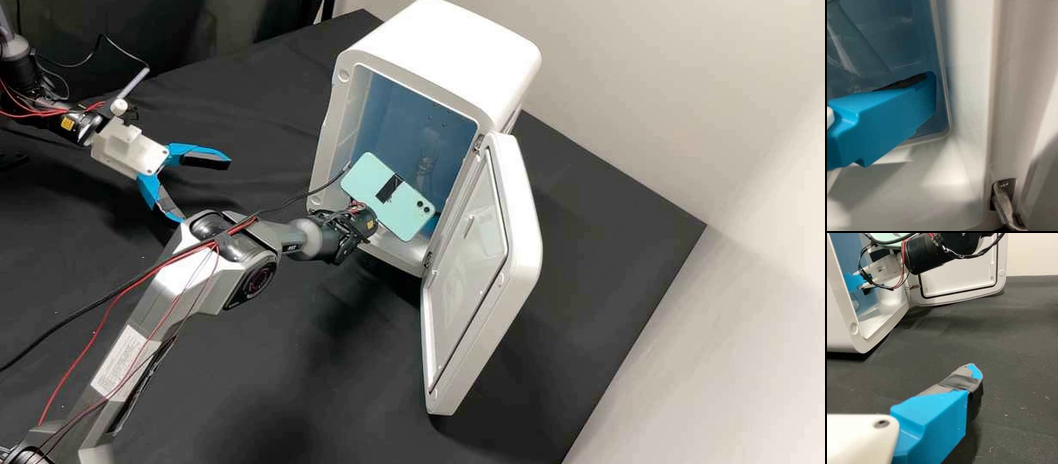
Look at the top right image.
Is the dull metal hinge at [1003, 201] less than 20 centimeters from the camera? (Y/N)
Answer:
Y.
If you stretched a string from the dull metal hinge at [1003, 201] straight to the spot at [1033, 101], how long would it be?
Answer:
Around 6.0 centimeters.
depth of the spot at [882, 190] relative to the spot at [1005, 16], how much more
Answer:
Around 10.3 centimeters.
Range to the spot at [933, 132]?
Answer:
Around 18.7 centimeters.
